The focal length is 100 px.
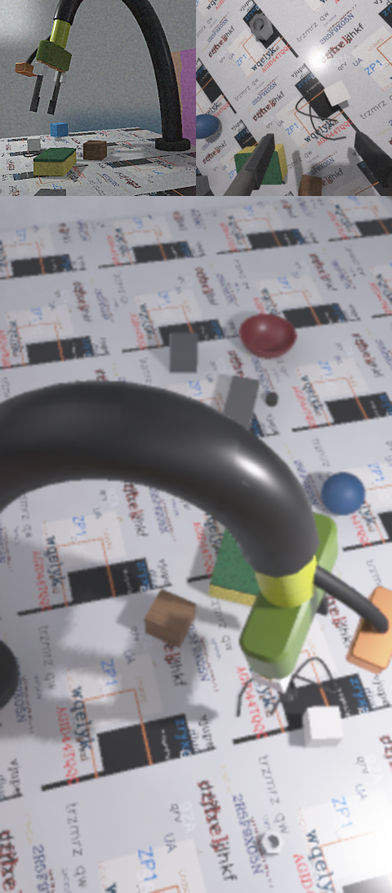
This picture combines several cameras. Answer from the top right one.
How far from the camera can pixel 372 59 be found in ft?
0.53

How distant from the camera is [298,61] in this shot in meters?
0.20

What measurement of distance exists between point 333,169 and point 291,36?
284 mm

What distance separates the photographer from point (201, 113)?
0.29 meters

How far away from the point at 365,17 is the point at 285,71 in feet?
0.58

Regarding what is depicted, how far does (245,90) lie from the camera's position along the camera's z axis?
244 millimetres

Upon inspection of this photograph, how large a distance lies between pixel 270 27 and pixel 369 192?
37.9 centimetres

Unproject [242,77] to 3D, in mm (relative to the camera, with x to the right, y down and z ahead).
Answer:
(-119, -49, 245)

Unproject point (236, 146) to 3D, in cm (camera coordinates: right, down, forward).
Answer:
(-13.8, 11.9, 25.7)

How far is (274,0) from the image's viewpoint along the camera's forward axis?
21.5cm

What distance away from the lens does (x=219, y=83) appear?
26.5 centimetres

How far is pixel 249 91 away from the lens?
240 millimetres

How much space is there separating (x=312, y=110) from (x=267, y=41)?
17.9 cm

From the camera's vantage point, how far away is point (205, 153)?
0.940 feet

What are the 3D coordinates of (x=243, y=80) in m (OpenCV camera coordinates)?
(-0.115, -0.040, 0.244)

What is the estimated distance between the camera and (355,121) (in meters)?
0.17
